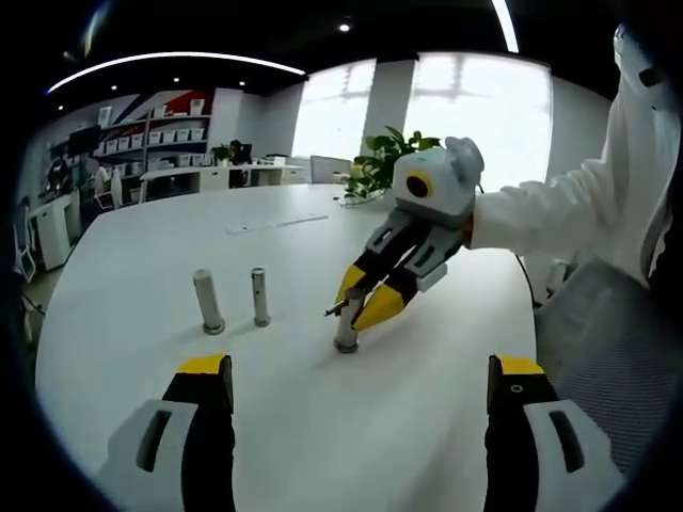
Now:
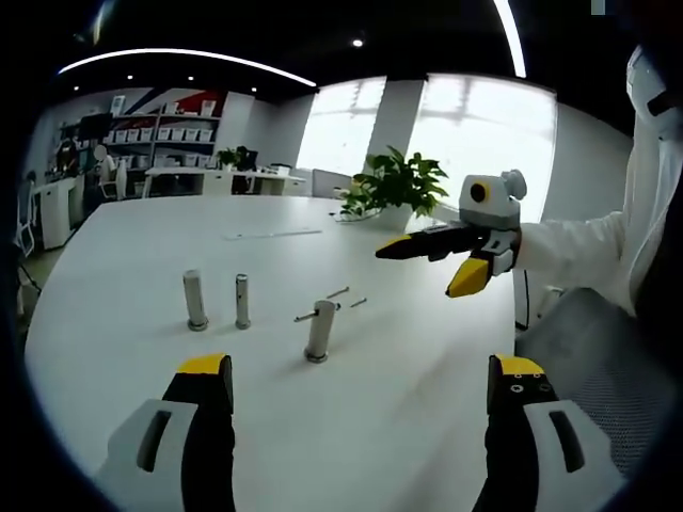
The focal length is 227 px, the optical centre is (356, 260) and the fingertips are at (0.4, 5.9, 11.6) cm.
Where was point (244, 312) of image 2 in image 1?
[263, 308]
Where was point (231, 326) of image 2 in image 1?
[249, 325]
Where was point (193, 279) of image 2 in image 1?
[204, 279]
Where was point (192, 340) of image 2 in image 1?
[209, 344]
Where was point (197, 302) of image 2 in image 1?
[211, 303]
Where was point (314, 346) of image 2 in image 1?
[344, 336]
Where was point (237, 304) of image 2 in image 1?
[255, 301]
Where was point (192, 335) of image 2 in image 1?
[208, 339]
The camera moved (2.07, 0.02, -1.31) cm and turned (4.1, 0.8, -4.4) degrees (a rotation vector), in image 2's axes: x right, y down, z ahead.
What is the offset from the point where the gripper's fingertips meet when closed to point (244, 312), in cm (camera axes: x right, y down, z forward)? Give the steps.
Match in image 1: (263, 308)
Lens distortion: too large to triangulate
Depth by eye ≈ 22.1 cm
Right of the camera ≈ -12.2 cm
Down from the camera ≈ 5.6 cm
Offset = (right, down, depth) − fingertips = (-12.2, 5.6, 22.1) − (0.4, 5.9, 11.6) = (-12.6, -0.3, 10.5) cm
Between the fingers? no
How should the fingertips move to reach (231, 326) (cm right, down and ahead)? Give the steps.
Match in image 1: (249, 325)
Lens distortion: too large to triangulate
Depth by eye ≈ 22.2 cm
Right of the camera ≈ -14.3 cm
Down from the camera ≈ 7.5 cm
Offset = (right, down, depth) − fingertips = (-14.3, 7.5, 22.2) − (0.4, 5.9, 11.6) = (-14.7, 1.6, 10.6) cm
Between the fingers? no
